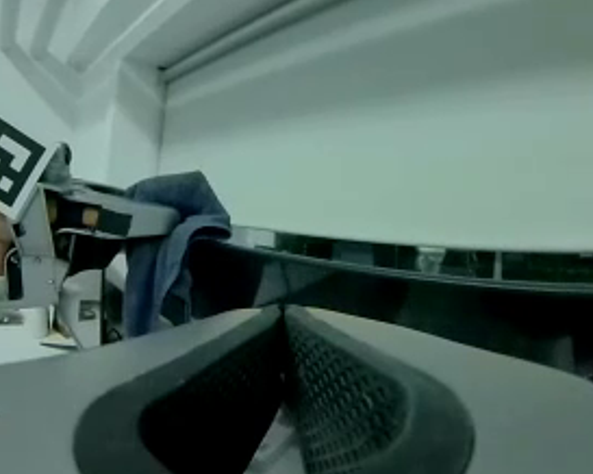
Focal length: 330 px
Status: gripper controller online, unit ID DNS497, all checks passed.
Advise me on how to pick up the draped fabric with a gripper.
Pinch a loose fold and lift gently.

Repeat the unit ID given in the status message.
The unit ID is DNS497.

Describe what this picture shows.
A gripper with dark textured fingertips points toward a dark, shiny edge below a large pale panel, with a blue cloth draped over what looks like another robot arm on the left.

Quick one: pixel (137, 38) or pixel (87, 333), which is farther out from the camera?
pixel (137, 38)

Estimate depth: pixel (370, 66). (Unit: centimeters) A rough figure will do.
61 centimetres

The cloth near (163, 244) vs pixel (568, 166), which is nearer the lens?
the cloth near (163, 244)

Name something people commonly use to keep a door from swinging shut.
A doorstop.

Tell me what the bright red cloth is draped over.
The cloth is blue, not red; it hangs over a robot arm.

